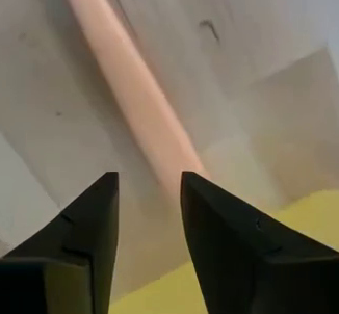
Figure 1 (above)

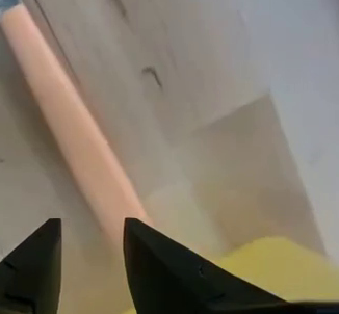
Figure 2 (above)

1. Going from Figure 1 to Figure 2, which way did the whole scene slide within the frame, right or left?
left
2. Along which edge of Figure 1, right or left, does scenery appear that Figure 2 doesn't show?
left
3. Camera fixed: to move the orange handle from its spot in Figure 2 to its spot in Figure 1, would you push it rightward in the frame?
yes
